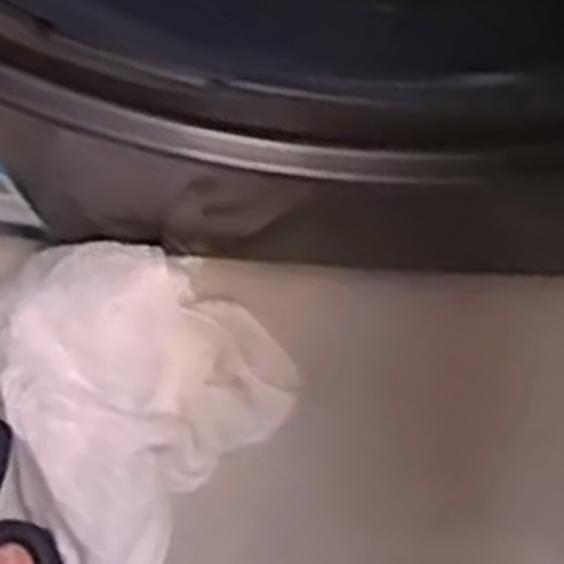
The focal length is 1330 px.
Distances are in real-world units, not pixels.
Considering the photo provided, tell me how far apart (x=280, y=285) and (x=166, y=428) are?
0.126 m

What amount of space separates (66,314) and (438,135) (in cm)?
27.7

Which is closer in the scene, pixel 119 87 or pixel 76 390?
pixel 119 87

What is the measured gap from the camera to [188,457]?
86.5 centimetres

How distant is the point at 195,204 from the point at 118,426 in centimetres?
15.6

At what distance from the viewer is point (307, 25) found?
64.5 cm

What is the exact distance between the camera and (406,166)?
2.246 feet

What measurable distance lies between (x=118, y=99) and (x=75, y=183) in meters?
0.220

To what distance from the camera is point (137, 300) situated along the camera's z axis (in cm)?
81.4

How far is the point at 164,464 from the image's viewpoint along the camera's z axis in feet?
2.769

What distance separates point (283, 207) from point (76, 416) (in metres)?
0.190

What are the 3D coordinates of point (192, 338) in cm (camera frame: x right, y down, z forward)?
(-5.6, 3.5, 86.7)

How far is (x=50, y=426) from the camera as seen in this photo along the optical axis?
2.651 ft

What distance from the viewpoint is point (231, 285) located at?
35.22 inches

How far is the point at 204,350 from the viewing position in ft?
2.850

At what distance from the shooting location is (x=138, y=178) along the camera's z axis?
0.860 meters

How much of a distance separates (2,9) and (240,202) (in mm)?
295

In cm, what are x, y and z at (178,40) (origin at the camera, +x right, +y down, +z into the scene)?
(-5.0, -11.6, 63.9)

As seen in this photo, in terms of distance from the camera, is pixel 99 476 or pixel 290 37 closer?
pixel 290 37

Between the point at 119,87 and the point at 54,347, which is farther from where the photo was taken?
the point at 54,347

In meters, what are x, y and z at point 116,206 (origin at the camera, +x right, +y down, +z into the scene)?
(-0.106, -0.049, 0.870)
